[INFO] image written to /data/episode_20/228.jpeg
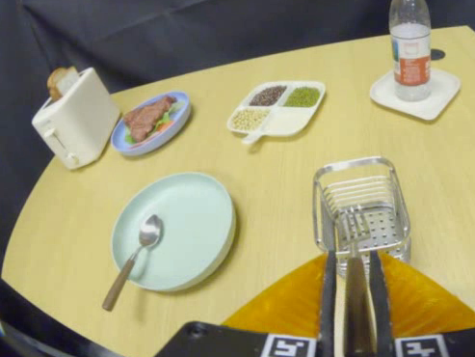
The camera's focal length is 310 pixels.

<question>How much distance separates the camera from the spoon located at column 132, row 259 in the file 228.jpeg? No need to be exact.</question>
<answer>approximately 16 inches</answer>
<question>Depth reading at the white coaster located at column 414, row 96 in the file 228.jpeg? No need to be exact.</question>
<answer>approximately 16 inches</answer>
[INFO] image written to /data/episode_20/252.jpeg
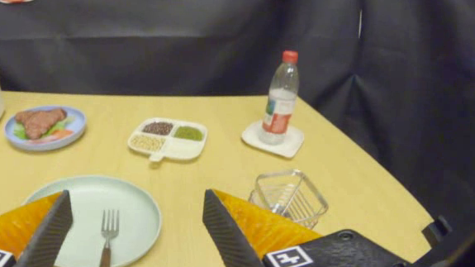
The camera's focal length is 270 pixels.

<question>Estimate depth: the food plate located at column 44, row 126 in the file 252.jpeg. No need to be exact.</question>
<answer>approximately 19 inches</answer>
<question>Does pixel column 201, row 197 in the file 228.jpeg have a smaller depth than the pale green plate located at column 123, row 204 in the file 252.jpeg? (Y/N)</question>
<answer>N</answer>
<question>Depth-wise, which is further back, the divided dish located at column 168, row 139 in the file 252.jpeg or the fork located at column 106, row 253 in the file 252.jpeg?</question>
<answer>the divided dish</answer>
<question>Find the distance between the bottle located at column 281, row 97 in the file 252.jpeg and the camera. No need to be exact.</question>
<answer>approximately 22 inches</answer>
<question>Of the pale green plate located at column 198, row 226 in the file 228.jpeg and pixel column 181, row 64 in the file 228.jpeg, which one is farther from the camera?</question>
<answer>pixel column 181, row 64 in the file 228.jpeg</answer>
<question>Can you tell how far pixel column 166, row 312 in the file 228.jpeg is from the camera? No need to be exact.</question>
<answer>approximately 14 inches</answer>
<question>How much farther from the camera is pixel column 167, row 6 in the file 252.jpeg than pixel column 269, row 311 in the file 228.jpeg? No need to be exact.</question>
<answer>28 inches</answer>
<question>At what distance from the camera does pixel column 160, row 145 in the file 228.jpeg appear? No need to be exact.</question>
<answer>approximately 24 inches</answer>
